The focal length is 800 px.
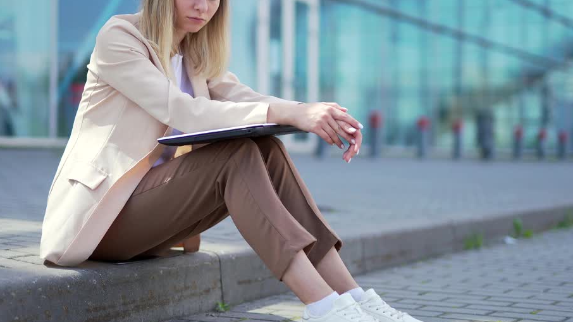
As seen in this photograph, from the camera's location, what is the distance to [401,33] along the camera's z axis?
21.5 metres

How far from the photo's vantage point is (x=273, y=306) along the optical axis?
3.50 m

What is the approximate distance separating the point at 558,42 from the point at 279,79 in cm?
1839

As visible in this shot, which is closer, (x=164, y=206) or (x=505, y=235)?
(x=164, y=206)

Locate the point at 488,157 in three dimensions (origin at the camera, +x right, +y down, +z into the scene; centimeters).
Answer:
(540, -9, 2173)

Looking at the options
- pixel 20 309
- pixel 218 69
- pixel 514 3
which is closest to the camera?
pixel 20 309

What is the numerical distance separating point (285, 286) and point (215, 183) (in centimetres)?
129

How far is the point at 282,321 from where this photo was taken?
3.17 meters

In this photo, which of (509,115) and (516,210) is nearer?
(516,210)

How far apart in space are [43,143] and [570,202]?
26.1 feet

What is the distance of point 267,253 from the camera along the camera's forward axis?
260 centimetres

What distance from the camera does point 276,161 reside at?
281 cm

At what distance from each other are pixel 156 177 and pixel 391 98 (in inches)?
744

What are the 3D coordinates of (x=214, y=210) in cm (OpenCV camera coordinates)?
(-26, 18, 286)

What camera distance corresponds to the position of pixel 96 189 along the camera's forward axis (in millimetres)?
2667

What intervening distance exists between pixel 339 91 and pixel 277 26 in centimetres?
307

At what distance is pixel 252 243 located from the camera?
2641 mm

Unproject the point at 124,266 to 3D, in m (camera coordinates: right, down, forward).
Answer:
(-0.58, 0.38, 2.90)

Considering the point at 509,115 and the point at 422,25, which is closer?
the point at 422,25

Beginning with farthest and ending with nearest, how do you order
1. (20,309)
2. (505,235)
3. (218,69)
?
(505,235) → (218,69) → (20,309)

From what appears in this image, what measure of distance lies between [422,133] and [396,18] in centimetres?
348

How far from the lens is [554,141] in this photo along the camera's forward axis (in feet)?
102

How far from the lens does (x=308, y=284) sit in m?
2.60
